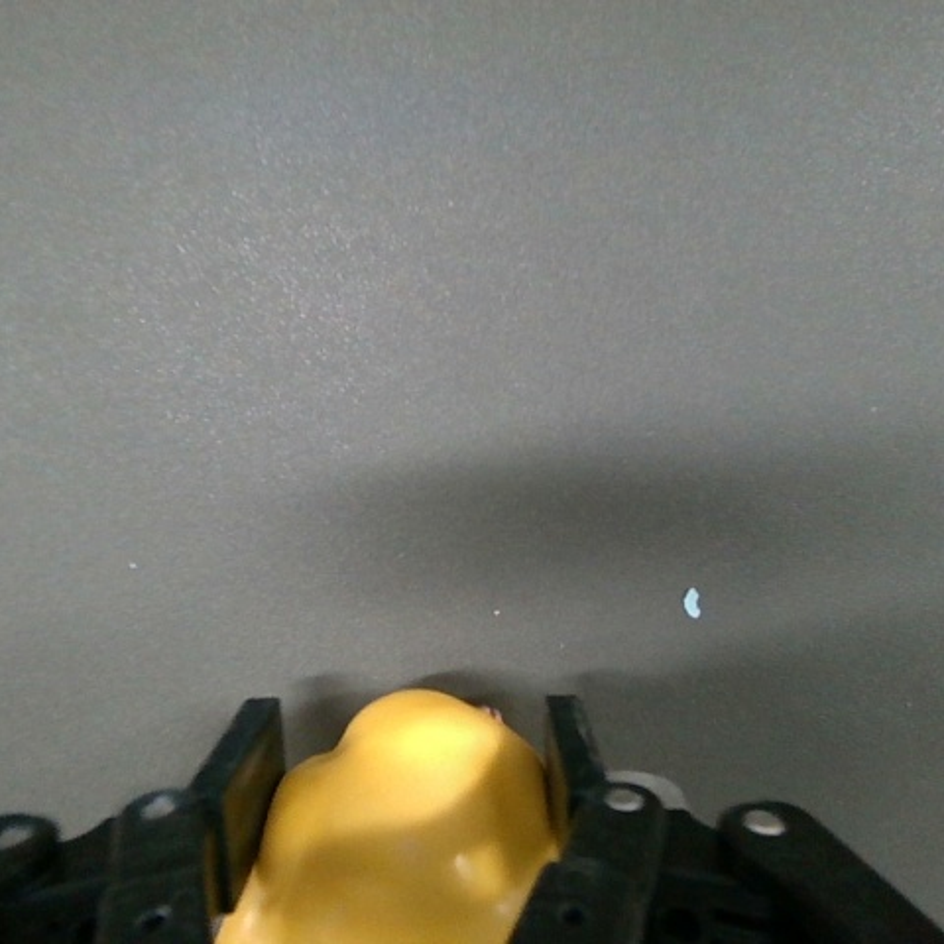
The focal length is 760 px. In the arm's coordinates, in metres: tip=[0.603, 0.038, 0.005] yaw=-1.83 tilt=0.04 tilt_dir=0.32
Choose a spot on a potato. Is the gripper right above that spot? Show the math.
Potato: at (400, 815)
Spot straight below the gripper: (414, 768)
Error right in the picture ~ -0.001 m
Error up in the picture ~ 0.006 m (measured parallel to the ground, though from here the point appears below the landing spot)
Picture right, in the arm's axes = (cos(yaw), sin(yaw)) = (cos(-1.83), sin(-1.83)) = (-0.256, -0.967)
Picture up, in the arm's axes = (-sin(yaw), cos(yaw)) = (0.967, -0.256)
Move = error right * picture right + error up * picture up = -0.001 * (-0.256, -0.967) + 0.006 * (0.967, -0.256) = (0.006, -0.001) m
New position = tip + move = (0.603, 0.038) + (0.006, -0.001) = (0.609, 0.037) m
Length of the move = sqrt(0.006**2 + (-0.001)**2) = 0.006 m
Lined up (within 0.02 m)? 0.006 < 0.02, so yes
